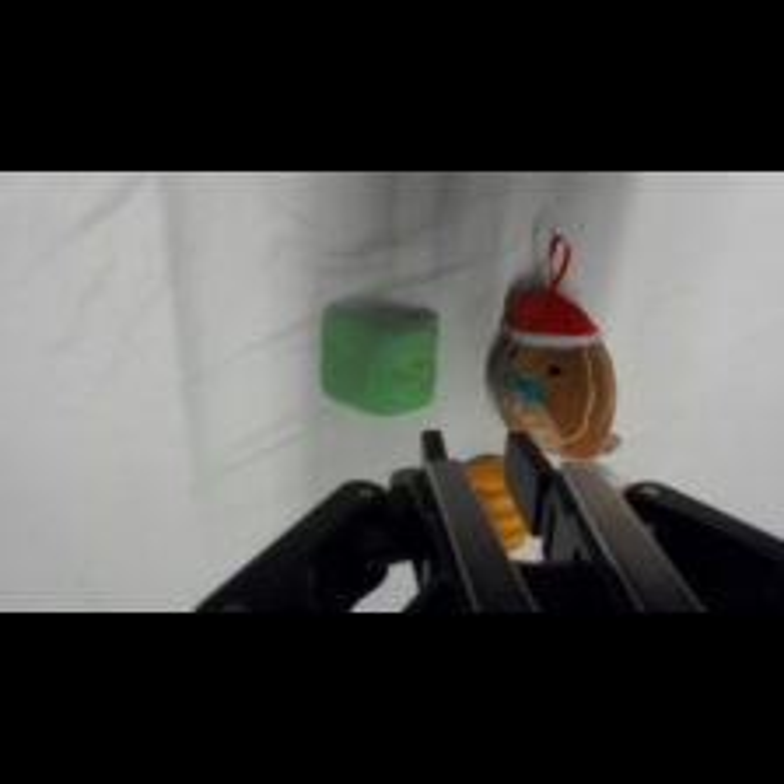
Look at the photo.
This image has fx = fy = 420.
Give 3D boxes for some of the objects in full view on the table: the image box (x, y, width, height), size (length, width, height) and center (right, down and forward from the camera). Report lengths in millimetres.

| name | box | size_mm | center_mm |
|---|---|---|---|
| gingerbread plush ornament | [490, 238, 126, 220] | [156, 82, 91] | [127, -37, 341] |
| green cube | [322, 308, 116, 108] | [100, 84, 39] | [-10, -27, 366] |

